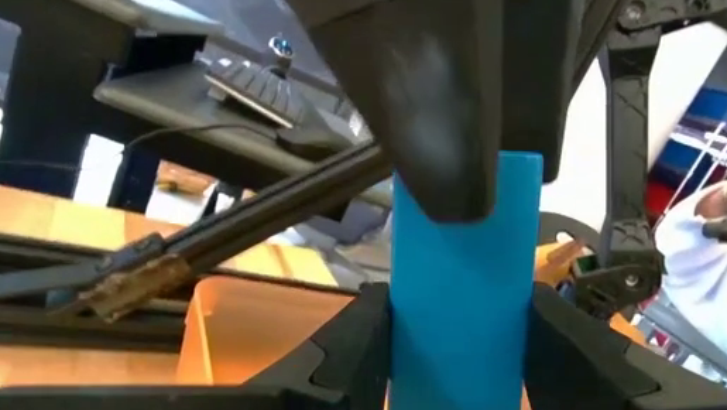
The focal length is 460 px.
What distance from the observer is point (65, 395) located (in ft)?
0.120

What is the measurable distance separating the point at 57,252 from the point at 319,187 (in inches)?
6.36

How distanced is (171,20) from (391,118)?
0.636 m

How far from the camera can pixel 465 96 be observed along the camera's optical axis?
0.066m

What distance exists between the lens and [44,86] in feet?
1.635

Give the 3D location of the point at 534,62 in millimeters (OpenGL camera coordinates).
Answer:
(41, 34, -108)

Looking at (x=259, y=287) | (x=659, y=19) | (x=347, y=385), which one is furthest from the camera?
(x=659, y=19)

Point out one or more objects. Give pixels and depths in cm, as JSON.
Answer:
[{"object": "blue block", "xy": [462, 280], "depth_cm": 9.3}]

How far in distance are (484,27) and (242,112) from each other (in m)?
0.616

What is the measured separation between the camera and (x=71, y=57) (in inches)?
19.42

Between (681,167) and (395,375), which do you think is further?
(681,167)

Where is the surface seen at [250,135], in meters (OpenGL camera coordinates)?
(-0.133, 0.082, -0.560)

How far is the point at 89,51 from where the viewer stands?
1.624 feet

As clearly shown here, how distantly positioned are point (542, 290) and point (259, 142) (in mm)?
489

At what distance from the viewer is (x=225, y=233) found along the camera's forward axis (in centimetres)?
25.5

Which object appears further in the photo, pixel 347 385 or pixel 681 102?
pixel 681 102

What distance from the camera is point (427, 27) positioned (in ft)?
0.211

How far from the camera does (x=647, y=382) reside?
0.058 meters
